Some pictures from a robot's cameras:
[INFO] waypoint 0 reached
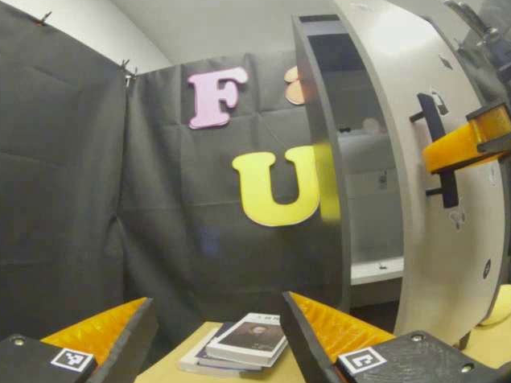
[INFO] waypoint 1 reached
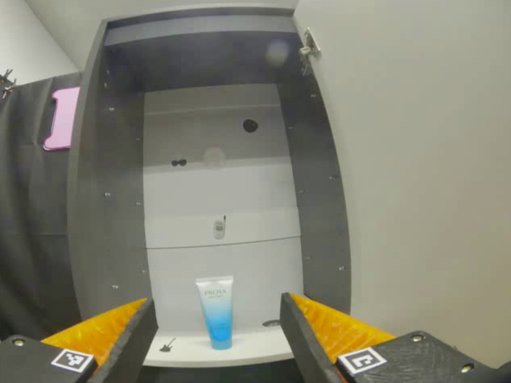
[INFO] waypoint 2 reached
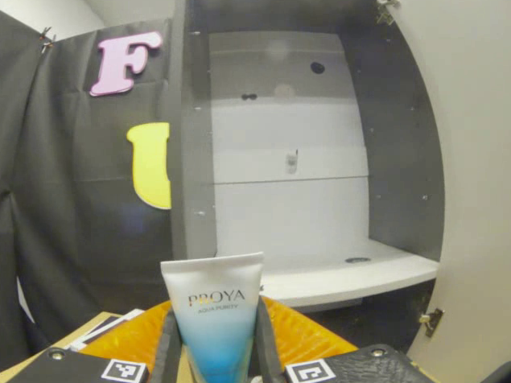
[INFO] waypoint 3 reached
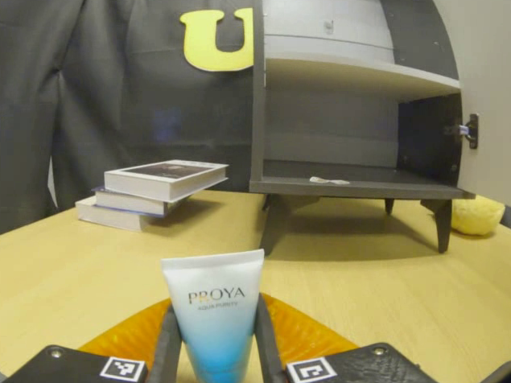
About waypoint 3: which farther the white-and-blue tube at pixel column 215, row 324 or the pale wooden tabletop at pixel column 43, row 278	The pale wooden tabletop
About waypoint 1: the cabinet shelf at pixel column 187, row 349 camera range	33.9cm
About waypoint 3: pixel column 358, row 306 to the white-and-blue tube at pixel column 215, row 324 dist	27.7cm
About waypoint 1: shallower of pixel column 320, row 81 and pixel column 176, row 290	Pixel column 320, row 81
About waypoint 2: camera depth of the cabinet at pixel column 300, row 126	61.2cm
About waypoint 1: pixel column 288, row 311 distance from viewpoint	13.3cm
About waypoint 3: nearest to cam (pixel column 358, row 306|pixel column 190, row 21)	Pixel column 358, row 306
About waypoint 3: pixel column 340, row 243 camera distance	51.4cm
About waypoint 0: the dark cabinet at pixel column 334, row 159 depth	47.7cm
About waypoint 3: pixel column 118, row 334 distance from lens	8.9cm
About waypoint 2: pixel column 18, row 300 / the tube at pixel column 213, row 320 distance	113.7cm
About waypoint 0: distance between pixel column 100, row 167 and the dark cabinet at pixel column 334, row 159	97.2cm
